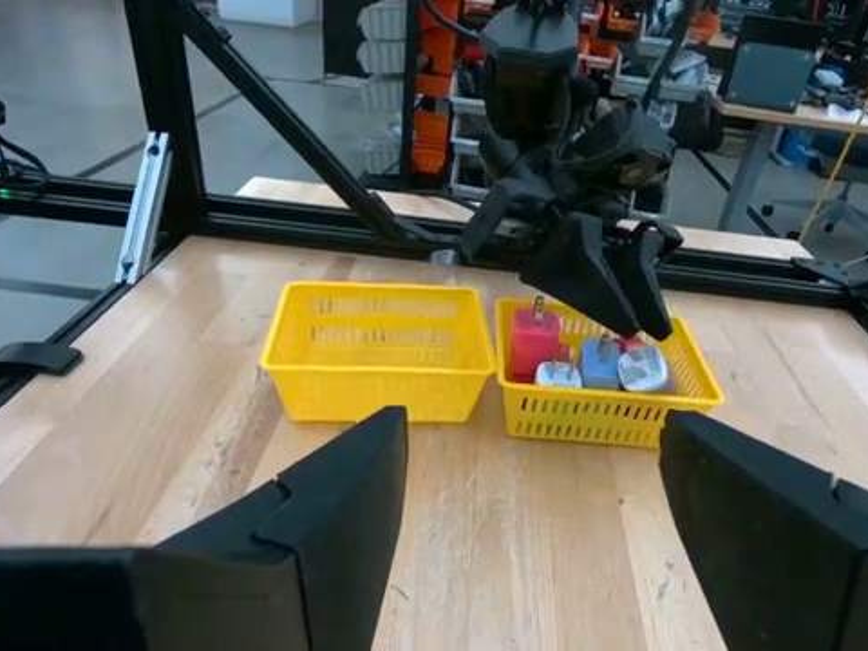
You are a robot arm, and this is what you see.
**Question:** The yellow tray at pixel x=557, y=415: left or right of the hand? Use a full sentence.
**Answer:** Horizontally, the yellow tray at pixel x=557, y=415 is offset from the gripper to the right.

**Question:** Robot self-check: advance 10 centimeters in gripper direction; still short of the yellow tray at pixel x=557, y=415? Write 1 for yes and 0 for no.
**Answer:** 1

